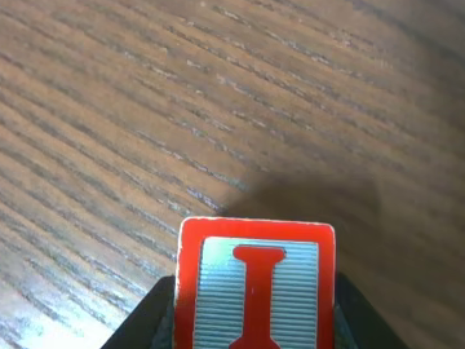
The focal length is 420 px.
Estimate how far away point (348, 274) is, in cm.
10.7
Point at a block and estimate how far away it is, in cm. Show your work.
Pixel: (256, 264)
Opposite edges: (174, 298), (332, 307)
Size in pixels = sqrt((332 - 174)**2 + (307 - 298)**2) = 158 px
Real size ~ 2.9 cm
Distance from the camera = focal length * real size / size in pixels = 420 * 2.9 / 158 = 7.7 cm
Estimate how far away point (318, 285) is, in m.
0.077
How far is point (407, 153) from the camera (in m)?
0.112
